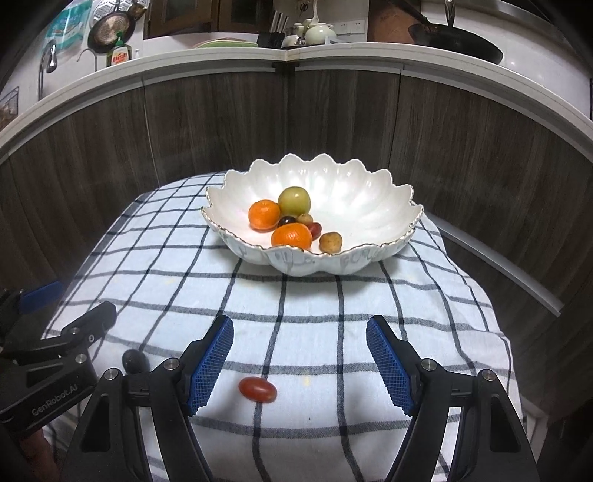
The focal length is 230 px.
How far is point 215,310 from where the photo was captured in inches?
8.58

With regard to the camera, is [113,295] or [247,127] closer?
[113,295]

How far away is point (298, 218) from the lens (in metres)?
0.305

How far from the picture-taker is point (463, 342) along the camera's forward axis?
171mm

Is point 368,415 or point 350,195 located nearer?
point 368,415

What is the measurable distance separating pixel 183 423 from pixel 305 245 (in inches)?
8.50

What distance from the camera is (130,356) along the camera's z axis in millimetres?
144

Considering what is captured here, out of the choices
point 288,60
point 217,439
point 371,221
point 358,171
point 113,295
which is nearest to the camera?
point 217,439

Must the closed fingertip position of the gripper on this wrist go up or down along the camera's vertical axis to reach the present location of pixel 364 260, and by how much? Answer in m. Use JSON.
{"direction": "up", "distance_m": 0.032}

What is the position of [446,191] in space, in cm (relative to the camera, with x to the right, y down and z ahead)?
(33.2, -14.3, 42.3)

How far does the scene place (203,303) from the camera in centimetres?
22.5

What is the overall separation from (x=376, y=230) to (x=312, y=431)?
262 mm

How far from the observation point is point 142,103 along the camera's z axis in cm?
35.2

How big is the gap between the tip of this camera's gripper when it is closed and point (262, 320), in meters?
0.094

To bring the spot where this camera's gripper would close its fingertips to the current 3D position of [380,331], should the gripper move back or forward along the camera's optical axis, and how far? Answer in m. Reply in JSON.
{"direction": "back", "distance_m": 0.029}

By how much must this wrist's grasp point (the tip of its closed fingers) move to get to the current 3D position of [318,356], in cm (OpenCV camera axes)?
(1.6, 5.1, 5.3)

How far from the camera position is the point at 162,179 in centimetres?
50.4

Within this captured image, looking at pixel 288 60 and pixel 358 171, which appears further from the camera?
pixel 288 60

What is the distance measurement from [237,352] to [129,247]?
0.258 metres

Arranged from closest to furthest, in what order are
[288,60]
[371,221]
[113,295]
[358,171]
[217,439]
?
[217,439] < [113,295] < [371,221] < [358,171] < [288,60]

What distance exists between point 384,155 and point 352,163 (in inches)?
7.42

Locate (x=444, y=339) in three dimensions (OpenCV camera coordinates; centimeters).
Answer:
(14.5, 8.3, 18.3)

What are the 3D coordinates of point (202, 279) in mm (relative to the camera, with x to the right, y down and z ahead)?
(-114, 29, 252)

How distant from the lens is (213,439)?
4.70 inches

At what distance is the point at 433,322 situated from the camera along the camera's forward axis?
0.199 meters

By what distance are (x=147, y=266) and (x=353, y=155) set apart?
0.546 m

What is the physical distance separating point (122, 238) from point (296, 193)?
30.4 centimetres
